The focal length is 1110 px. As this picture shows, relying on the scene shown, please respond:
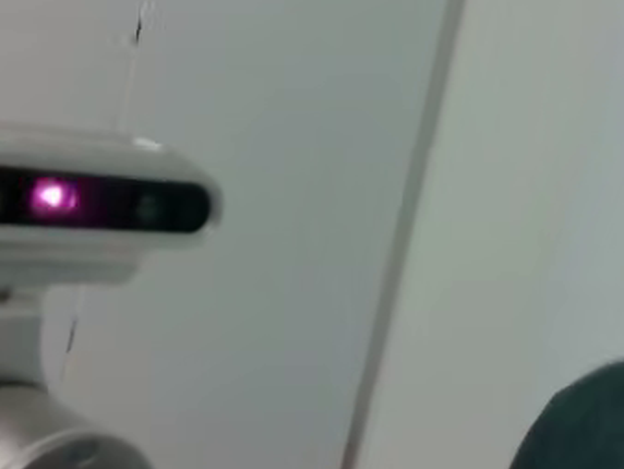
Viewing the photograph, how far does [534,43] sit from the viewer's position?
38.41 inches

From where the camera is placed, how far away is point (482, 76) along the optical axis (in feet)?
3.480

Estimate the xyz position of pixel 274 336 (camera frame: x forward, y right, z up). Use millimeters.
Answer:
(1177, -39, -107)

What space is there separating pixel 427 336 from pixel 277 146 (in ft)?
0.833

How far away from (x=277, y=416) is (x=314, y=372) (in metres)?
0.060

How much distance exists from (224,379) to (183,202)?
0.836 metres

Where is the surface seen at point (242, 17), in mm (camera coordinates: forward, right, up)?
(1140, -69, 219)

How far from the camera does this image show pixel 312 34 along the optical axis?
1.152m

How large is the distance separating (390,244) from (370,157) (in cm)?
9.6

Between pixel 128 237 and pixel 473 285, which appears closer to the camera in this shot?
pixel 128 237

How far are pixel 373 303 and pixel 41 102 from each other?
38.9 centimetres

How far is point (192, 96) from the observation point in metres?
1.139

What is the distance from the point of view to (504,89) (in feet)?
3.311

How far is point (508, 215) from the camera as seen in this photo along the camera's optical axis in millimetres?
962

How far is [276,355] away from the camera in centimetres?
117.9

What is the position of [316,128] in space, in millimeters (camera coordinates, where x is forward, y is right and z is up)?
(1160, 5, 110)

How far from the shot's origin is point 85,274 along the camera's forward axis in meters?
0.358

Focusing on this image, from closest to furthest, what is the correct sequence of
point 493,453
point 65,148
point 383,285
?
point 65,148 < point 493,453 < point 383,285

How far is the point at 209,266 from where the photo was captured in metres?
1.161

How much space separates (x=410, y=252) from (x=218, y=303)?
0.205 metres

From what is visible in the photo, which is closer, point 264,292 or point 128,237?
point 128,237

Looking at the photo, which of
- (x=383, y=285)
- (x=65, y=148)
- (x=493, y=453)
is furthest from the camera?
(x=383, y=285)

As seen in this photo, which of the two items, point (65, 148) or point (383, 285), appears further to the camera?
point (383, 285)
